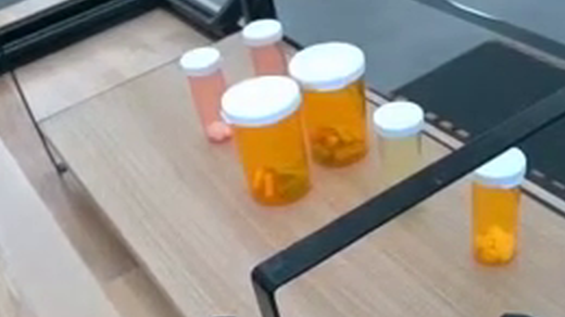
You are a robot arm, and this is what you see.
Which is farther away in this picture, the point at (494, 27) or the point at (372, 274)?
the point at (494, 27)
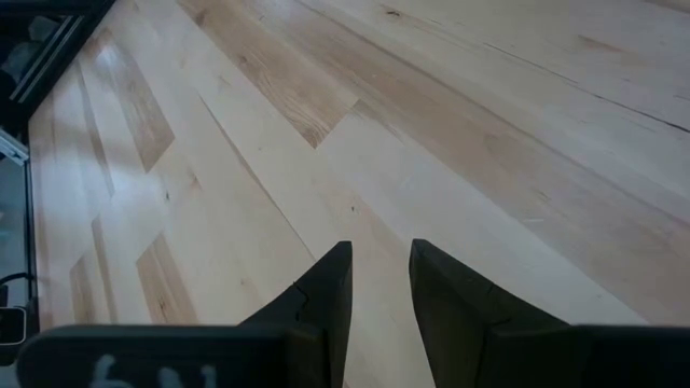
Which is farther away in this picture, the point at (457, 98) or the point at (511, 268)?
the point at (457, 98)
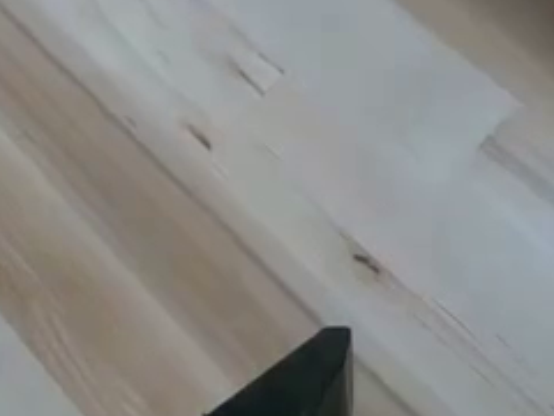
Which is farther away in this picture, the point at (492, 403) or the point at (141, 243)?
the point at (141, 243)
